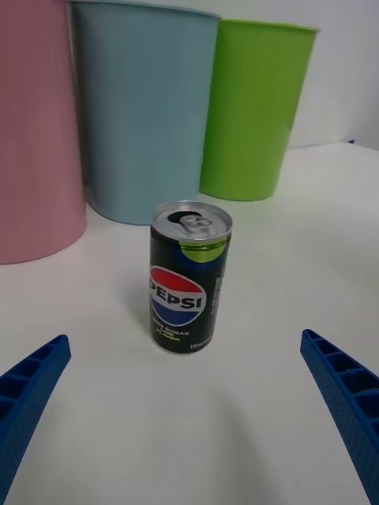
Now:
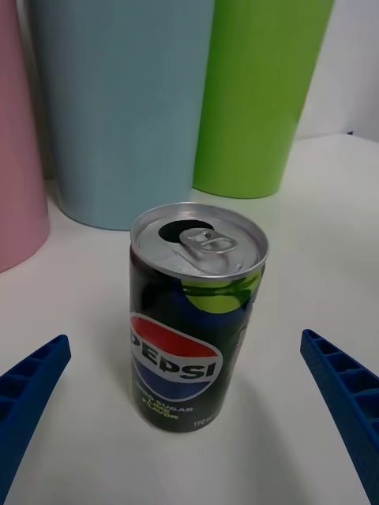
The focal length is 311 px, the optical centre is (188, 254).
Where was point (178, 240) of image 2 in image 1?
[178, 221]
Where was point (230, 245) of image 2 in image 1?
[209, 223]
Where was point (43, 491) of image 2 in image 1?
[95, 377]
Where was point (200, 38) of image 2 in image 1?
[203, 79]
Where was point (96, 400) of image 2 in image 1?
[126, 333]
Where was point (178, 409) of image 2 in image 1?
[179, 332]
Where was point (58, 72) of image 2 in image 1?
[98, 107]
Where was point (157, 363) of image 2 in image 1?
[166, 298]
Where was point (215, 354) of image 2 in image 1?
[201, 291]
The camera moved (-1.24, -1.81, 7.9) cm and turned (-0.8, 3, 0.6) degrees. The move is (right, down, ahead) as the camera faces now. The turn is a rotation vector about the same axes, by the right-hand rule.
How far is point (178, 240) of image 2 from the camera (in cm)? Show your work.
In image 1: (178, 221)
Lens distortion: small
Corrected for the turn = (178, 221) rotated by (0.8, -3, -0.6) degrees = (161, 217)
Shift in y = 217 - 240 = -23 px
Pixels from centre = 217 - 254 = -37 px
Depth = (focal length · move down - pixels from centre · move ahead) / shift = (311 · (-1.81) - (-37) · 7.9) / (-23) = (-562.91 - (-292.3)) / (-23) = -270.61 / (-23) = 11.8 cm
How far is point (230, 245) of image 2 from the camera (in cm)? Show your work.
In image 1: (209, 223)
Lens distortion: small
Corrected for the turn = (209, 223) rotated by (0.8, -3, -0.6) degrees = (192, 219)
Shift in x = 192 - 230 = -38 px
Pixels from centre = 192 - 188 = 4 px
Depth = (focal length · move right - pixels from centre · move ahead) / shift = (311 · (-1.24) - 4 · 7.9) / (-38) = (-385.64 - 31.6) / (-38) = -417.24 / (-38) = 11.0 cm
